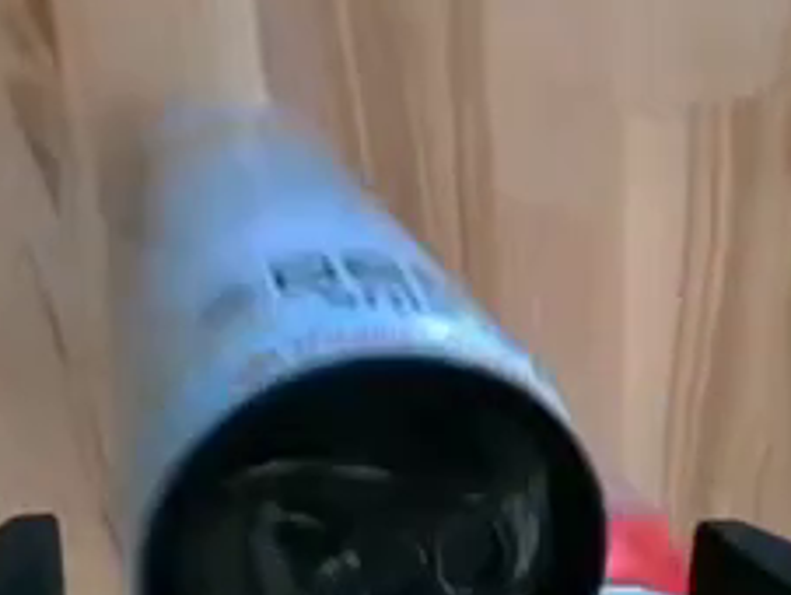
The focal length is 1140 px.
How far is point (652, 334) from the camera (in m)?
0.307
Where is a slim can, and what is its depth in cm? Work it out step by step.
Position in the image: (365, 502)
Endpoints: (134, 437), (575, 437)
Span in pixels = 575 - 134 = 441 px
Physical span ≈ 5.0 cm
Distance from the camera = focal length * physical span / span in pixels = 1140 * 5.0 / 441 = 12.9 cm
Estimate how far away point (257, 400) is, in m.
0.120
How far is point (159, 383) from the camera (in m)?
0.136
